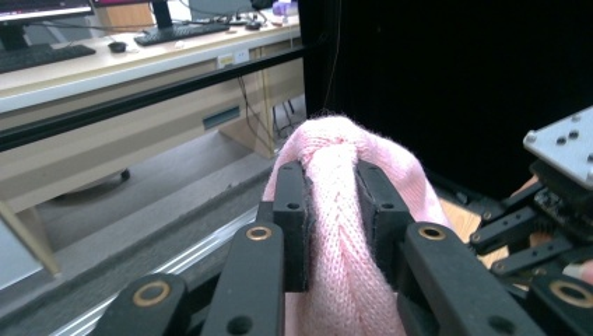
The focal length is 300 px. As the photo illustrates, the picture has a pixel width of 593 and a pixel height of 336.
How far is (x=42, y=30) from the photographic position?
1.455m

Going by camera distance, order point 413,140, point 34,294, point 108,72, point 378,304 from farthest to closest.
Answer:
1. point 413,140
2. point 34,294
3. point 108,72
4. point 378,304

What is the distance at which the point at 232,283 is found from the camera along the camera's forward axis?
0.057 m

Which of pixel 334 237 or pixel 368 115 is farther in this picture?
pixel 368 115

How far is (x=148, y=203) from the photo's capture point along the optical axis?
60.59 inches

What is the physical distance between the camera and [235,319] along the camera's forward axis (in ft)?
0.162

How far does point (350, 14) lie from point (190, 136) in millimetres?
893

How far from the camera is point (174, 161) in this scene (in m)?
1.851

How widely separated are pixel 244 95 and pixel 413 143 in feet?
2.900

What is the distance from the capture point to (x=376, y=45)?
55.09 inches

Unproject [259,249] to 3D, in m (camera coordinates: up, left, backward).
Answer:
(-0.018, 0.008, -0.066)

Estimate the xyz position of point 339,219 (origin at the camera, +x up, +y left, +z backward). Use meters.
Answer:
(-0.015, -0.013, -0.087)

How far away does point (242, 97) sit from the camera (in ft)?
5.062

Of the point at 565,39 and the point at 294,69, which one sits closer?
the point at 565,39

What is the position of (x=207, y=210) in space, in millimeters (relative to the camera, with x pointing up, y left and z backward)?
(-213, 431, -1488)

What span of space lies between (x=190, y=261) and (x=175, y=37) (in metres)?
0.986

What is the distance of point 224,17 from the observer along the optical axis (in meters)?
1.674

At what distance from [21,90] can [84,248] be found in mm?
715

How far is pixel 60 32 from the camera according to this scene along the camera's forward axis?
5.020ft

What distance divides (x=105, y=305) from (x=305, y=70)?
4.240 ft

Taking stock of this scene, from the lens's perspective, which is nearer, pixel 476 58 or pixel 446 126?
pixel 476 58

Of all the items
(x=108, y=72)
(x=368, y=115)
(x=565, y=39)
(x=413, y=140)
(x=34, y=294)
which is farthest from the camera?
(x=368, y=115)

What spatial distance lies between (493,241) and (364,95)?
1.417m
